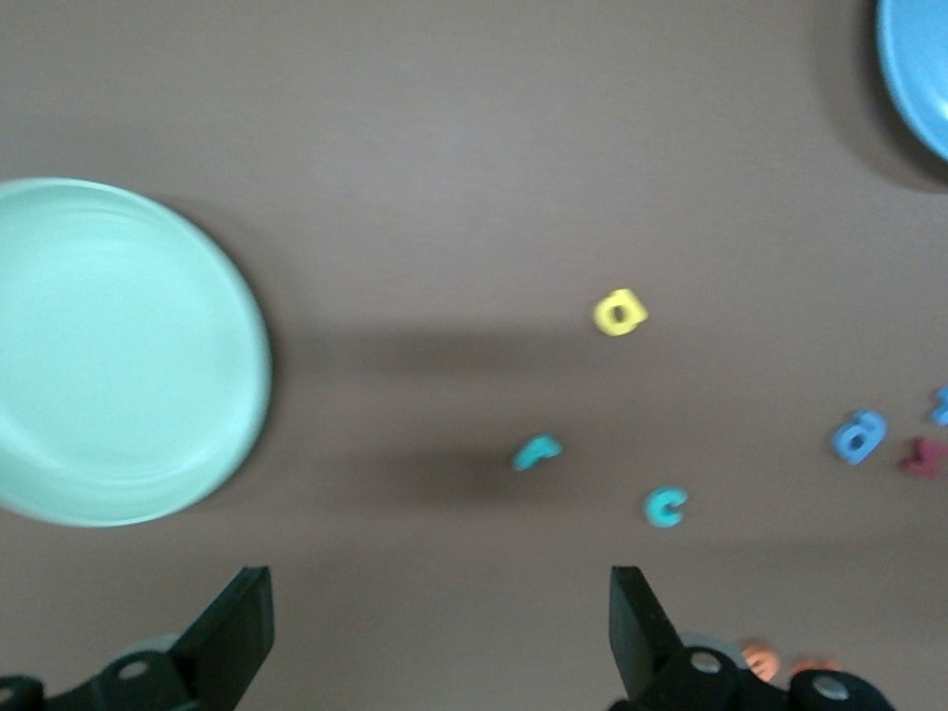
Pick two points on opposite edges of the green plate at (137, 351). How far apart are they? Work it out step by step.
True size ~ 19.0 cm
Edge pixels: (135, 194), (135, 522)
Size in pixels = 522 - 194 = 328 px
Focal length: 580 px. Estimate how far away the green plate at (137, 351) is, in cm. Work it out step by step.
Distance = focal length * true size / size in pixels = 580 * 19.0 / 328 = 33.6 cm
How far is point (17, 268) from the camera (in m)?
0.328
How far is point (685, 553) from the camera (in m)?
0.392
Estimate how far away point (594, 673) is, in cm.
40.5
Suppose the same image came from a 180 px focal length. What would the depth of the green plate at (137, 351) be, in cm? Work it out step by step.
Distance = focal length * true size / size in pixels = 180 * 19.0 / 328 = 10.4 cm
